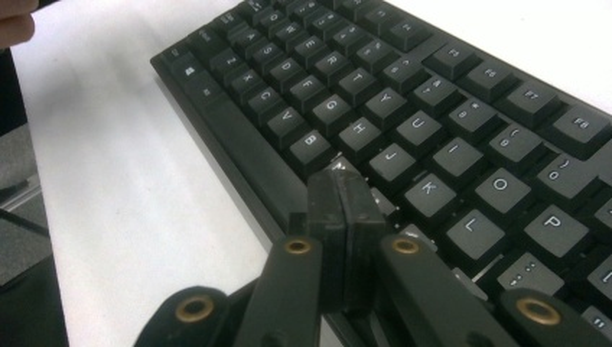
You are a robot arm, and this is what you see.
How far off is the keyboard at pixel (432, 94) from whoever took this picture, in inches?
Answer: 5.2in
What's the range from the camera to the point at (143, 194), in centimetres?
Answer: 16.1cm
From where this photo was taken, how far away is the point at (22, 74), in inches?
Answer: 9.5in
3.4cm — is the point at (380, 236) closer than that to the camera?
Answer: nope
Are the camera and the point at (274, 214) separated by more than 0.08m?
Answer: yep
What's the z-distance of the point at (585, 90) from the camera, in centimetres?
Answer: 14.7cm
